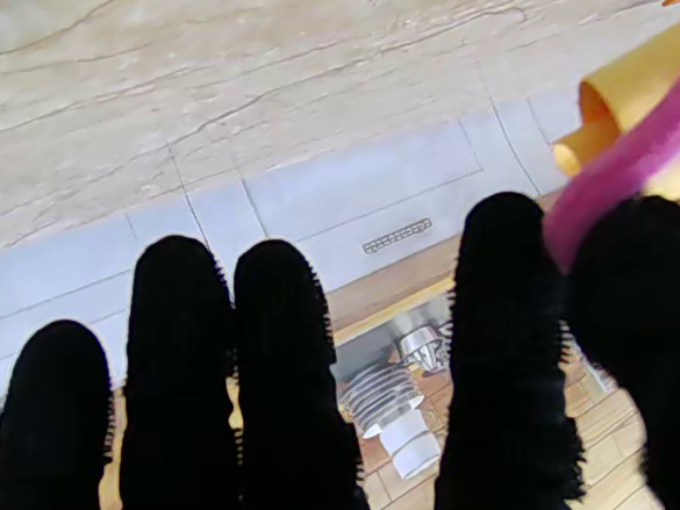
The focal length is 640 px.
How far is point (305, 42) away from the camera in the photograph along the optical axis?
0.267 meters

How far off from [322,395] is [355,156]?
482 millimetres

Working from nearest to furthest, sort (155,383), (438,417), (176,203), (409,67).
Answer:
1. (155,383)
2. (409,67)
3. (176,203)
4. (438,417)

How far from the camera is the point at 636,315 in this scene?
76 millimetres

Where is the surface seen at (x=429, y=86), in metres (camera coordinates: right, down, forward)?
(0.058, -0.111, 0.430)

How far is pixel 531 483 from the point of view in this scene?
104 mm

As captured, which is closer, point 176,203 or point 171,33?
point 171,33

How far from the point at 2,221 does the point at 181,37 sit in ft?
0.597

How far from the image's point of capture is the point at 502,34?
0.375 metres

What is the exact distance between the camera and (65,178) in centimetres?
30.7

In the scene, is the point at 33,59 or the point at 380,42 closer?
the point at 33,59

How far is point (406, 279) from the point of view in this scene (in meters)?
0.560

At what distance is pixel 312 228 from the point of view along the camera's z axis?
0.533m

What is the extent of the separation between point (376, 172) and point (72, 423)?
49.4cm

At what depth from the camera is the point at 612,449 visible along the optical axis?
588 mm

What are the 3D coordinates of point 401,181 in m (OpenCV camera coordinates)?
(0.056, -0.066, 0.590)

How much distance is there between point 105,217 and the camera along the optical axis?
429 mm

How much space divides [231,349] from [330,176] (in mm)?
457

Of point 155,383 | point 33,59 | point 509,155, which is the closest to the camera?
point 155,383

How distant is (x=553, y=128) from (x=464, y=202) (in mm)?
169

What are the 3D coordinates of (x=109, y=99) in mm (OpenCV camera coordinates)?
(-88, -59, 240)

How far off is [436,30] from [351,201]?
250 mm

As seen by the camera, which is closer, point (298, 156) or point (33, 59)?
point (33, 59)
